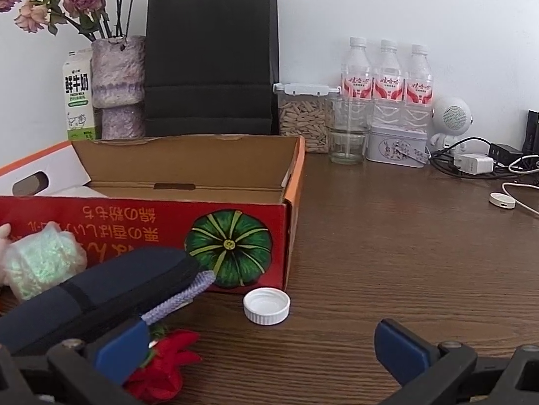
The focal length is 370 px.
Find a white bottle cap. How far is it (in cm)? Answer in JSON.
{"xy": [266, 306], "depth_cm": 23.2}
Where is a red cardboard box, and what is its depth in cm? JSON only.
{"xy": [125, 220], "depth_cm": 23.9}
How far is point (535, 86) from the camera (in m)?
0.591
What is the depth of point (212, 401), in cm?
17.3
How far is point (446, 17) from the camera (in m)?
0.582
